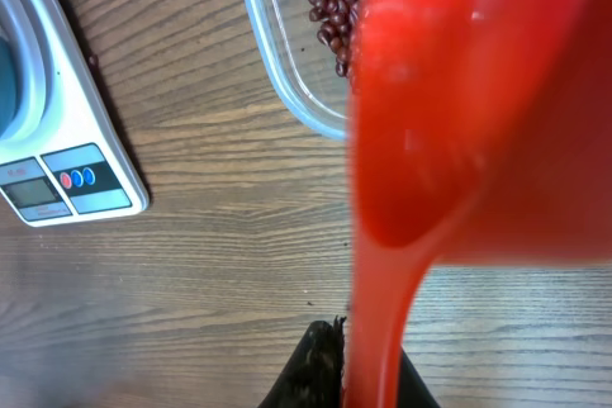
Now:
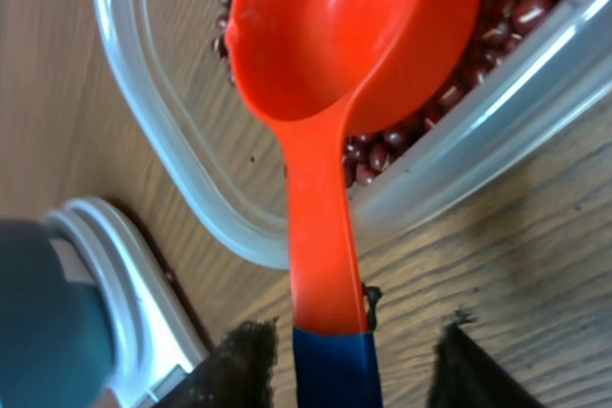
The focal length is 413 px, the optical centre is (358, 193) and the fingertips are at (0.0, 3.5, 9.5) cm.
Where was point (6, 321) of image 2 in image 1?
out of view
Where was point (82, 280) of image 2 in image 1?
out of view
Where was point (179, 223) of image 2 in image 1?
[122, 18]
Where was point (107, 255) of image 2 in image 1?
[26, 14]
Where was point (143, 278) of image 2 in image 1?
[67, 53]
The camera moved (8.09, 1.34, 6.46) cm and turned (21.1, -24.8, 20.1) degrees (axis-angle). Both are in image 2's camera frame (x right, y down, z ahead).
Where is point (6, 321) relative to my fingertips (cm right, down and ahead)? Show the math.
In image 1: out of view, so can't triangulate
Depth ≈ 21.9 cm
Right of the camera ≈ -18.9 cm
Down from the camera ≈ 6.9 cm
Offset = (right, down, depth) − fingertips = (-18.9, 6.9, 21.9) − (0.0, 3.5, 9.5) = (-18.9, 3.4, 12.4) cm
Between the fingers? no
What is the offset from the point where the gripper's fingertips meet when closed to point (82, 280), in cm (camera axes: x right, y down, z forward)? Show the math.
In image 1: out of view, so can't triangulate
Depth ≈ 26.1 cm
Right of the camera ≈ -17.7 cm
Down from the camera ≈ 5.6 cm
Offset = (right, down, depth) − fingertips = (-17.7, 5.6, 26.1) − (0.0, 3.5, 9.5) = (-17.7, 2.1, 16.6) cm
Between the fingers? no
